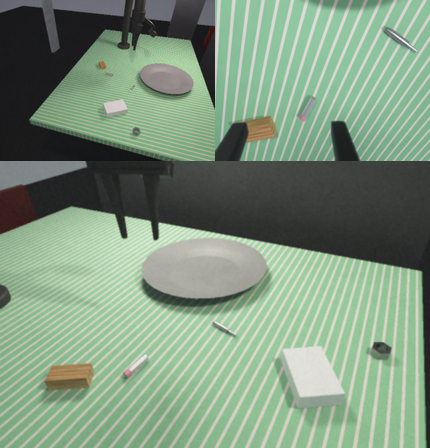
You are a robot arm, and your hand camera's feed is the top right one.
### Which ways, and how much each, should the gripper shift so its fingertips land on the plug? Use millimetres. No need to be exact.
123 mm to the right, 1 mm up, 150 mm forward

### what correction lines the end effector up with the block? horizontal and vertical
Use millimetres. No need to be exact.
60 mm to the left, 139 mm down

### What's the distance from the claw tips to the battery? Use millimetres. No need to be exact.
184 mm

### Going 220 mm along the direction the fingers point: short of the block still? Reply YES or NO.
NO

